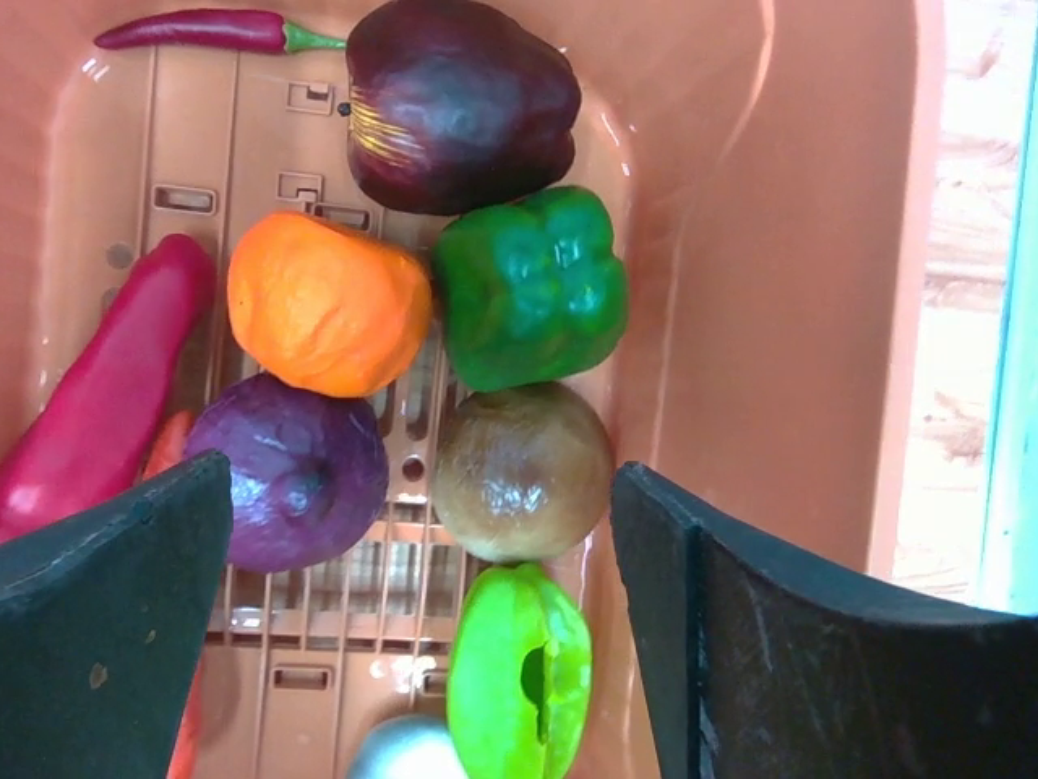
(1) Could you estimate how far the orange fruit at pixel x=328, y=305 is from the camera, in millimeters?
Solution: 222 mm
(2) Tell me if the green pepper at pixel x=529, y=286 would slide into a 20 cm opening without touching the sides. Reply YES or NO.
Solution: YES
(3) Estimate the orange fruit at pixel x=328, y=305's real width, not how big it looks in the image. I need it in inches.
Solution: 2.8 in
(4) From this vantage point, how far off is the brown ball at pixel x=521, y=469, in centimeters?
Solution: 27.1 cm
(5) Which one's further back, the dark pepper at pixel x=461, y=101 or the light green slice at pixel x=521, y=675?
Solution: the light green slice
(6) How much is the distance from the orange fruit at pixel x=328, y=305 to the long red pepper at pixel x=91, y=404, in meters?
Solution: 0.093 m
